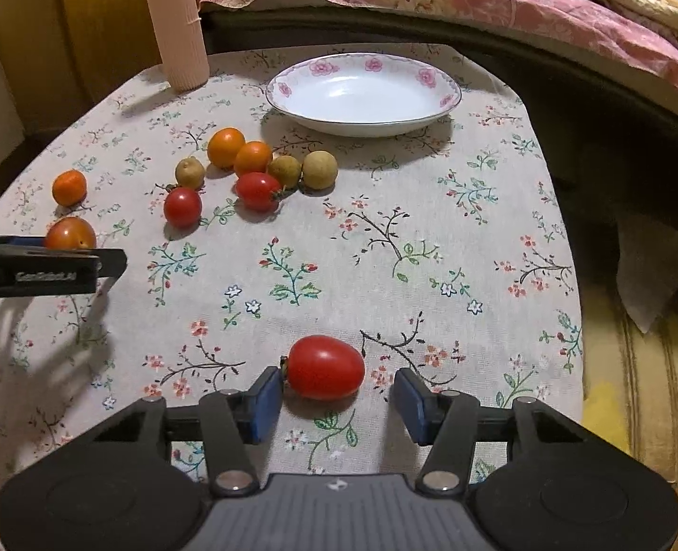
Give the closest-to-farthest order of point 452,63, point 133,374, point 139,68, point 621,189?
1. point 133,374
2. point 452,63
3. point 621,189
4. point 139,68

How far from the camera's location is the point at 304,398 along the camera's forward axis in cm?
15.8

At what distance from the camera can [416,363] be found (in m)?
0.166

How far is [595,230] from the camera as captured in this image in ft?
1.806

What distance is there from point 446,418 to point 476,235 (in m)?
0.160

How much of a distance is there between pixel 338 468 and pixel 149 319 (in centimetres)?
13.6

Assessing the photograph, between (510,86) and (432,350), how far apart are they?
35.8 centimetres

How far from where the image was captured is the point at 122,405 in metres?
0.156

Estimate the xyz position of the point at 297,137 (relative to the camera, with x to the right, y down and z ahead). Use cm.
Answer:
(-3.6, -12.0, 28.8)

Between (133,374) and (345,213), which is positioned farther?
(345,213)

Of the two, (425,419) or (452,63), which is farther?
(452,63)

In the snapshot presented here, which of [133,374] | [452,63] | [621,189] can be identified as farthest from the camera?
[621,189]

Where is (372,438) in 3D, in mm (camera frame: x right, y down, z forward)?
(15, 73, 146)

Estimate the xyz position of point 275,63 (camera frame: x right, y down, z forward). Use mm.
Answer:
(-83, -283, 401)

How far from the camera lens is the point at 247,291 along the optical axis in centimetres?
19.7

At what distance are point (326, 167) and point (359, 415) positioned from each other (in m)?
0.161

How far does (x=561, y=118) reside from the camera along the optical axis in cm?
35.4

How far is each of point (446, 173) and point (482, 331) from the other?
13.2 cm

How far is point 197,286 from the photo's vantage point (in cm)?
20.0

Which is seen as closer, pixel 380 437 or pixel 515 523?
pixel 515 523

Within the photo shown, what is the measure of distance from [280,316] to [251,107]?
25.8 centimetres

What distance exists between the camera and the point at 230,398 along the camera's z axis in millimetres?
91

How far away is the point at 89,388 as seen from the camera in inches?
6.29
